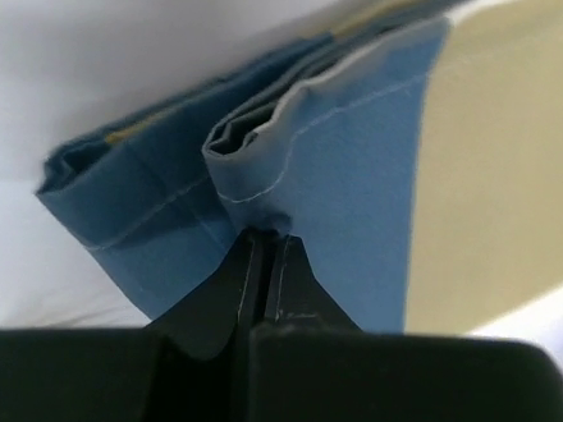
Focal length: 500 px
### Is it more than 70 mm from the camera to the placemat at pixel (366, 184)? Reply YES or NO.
YES

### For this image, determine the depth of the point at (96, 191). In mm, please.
It's roughly 124 mm from the lens.

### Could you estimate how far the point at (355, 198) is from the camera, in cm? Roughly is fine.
Roughly 16 cm from the viewpoint.

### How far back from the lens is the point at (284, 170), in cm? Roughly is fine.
14 cm, roughly.

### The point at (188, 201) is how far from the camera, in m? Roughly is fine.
Close to 0.14 m.

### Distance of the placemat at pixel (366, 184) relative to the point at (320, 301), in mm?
Somewhere around 72 mm.

